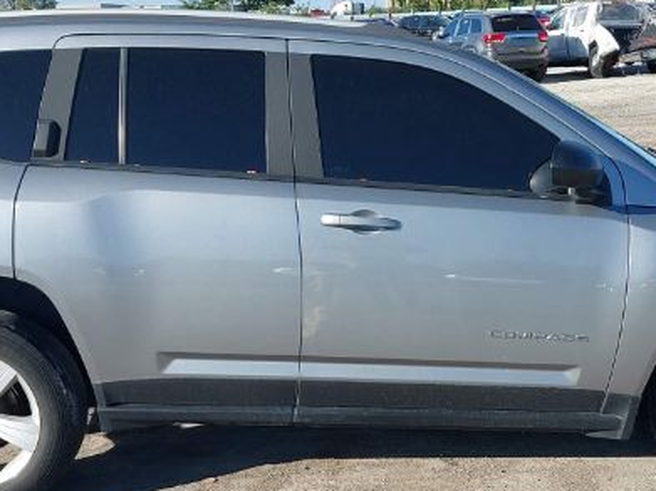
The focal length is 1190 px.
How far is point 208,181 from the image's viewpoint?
4577mm

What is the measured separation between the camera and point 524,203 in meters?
4.52

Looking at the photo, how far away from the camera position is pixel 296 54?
185 inches

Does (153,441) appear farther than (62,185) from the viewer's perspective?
Yes

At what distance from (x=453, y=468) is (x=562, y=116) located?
1578 mm

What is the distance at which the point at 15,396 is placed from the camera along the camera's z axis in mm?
4757

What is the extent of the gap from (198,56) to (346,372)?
1.37 m

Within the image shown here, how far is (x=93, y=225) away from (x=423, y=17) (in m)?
33.8

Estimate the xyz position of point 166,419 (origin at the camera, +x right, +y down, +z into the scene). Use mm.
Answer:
(-631, 686, 4724)

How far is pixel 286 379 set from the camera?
15.1 ft

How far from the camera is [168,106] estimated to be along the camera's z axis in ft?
15.4

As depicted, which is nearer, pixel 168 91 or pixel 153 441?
pixel 168 91

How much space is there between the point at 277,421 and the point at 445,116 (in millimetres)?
1361

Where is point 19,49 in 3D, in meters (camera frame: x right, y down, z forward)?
(-1.22, -0.78, 4.80)

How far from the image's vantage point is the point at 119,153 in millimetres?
4665

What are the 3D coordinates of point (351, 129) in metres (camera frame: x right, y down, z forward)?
(0.09, -0.45, 4.64)

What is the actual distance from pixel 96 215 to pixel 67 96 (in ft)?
1.72

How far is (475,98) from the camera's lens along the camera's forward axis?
15.2ft

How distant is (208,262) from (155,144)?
1.72 feet

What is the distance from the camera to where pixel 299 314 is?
179 inches
